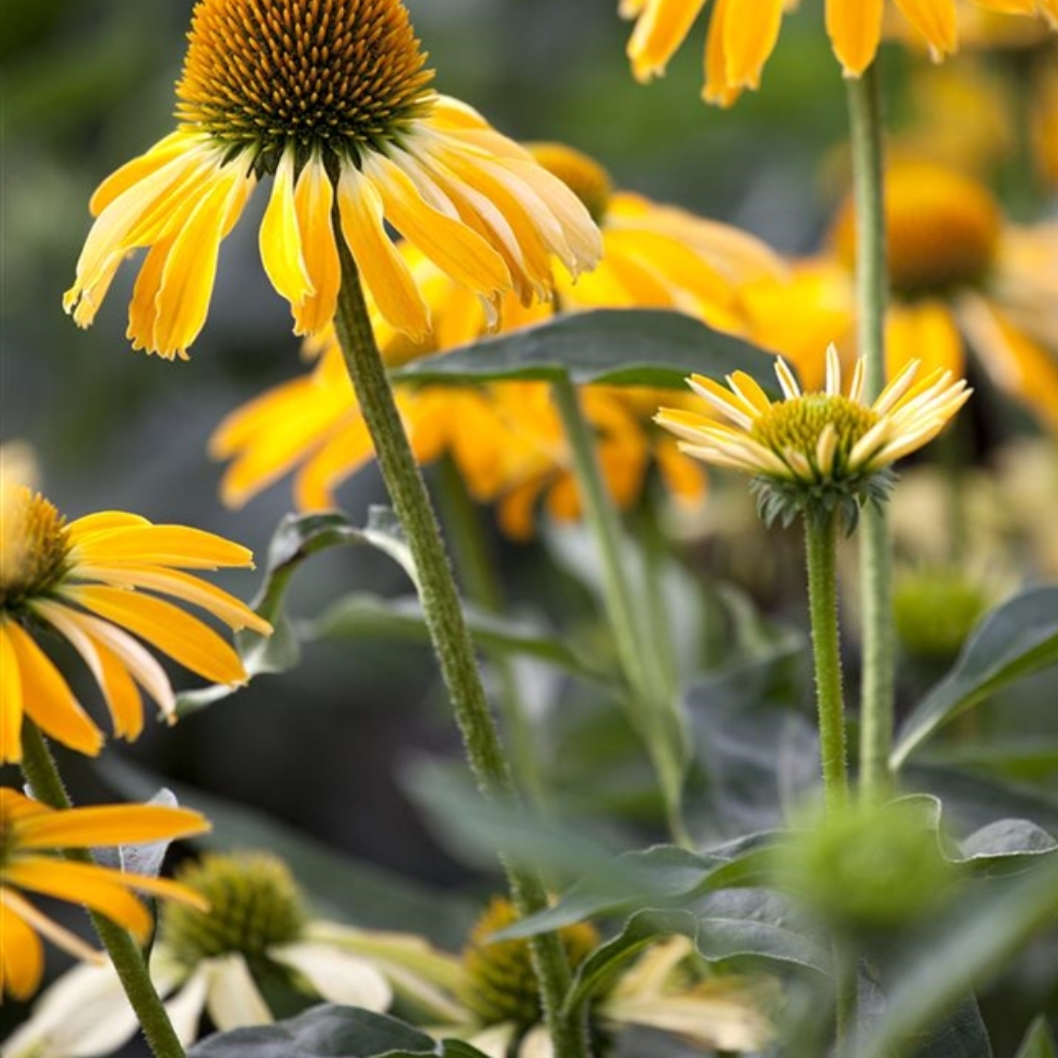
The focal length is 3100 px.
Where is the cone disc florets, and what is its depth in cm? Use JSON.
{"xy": [301, 51], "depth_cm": 45.2}
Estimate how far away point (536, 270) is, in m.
0.440
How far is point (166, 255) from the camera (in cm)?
44.2
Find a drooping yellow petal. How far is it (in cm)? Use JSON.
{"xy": [184, 592], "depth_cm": 42.1}
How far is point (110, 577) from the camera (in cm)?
42.3
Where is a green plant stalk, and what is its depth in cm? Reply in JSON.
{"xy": [873, 370], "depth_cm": 48.9}
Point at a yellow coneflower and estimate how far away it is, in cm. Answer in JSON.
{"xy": [511, 414], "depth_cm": 57.8}
